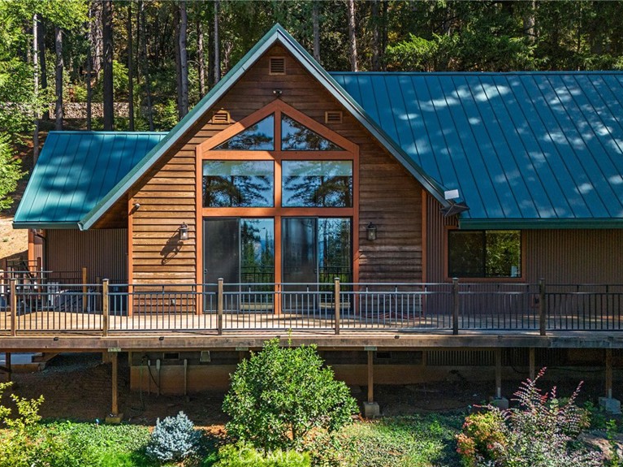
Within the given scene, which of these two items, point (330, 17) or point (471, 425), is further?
point (330, 17)

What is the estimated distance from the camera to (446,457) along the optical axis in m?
9.91

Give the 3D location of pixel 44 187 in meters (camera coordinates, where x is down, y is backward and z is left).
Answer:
(-1.20, -15.07, 6.90)

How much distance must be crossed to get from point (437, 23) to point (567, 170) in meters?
18.6

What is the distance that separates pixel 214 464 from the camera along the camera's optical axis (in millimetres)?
9090

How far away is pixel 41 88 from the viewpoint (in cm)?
3317

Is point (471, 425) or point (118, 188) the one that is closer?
point (471, 425)

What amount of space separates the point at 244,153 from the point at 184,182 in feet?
4.62

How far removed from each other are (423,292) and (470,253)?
306 cm

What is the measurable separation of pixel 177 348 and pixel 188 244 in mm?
2747

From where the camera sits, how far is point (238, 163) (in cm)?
1283

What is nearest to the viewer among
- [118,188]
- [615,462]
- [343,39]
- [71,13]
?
[615,462]

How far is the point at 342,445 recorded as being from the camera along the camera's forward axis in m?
10.1

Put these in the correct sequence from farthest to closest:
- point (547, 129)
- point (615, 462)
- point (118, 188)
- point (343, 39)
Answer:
point (343, 39), point (547, 129), point (118, 188), point (615, 462)

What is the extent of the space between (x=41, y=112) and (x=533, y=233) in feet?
75.6

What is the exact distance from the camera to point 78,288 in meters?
14.9

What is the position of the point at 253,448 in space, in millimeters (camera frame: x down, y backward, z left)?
(3323, -9196, 905)

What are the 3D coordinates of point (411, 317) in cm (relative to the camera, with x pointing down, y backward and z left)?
(176, -1261, -207)

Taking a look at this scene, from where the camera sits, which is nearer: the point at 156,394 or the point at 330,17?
the point at 156,394

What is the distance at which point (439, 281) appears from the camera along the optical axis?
1317 centimetres

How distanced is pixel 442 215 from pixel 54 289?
31.2 ft

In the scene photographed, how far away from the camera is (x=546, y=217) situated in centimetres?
1267

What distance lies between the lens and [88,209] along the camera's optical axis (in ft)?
47.3
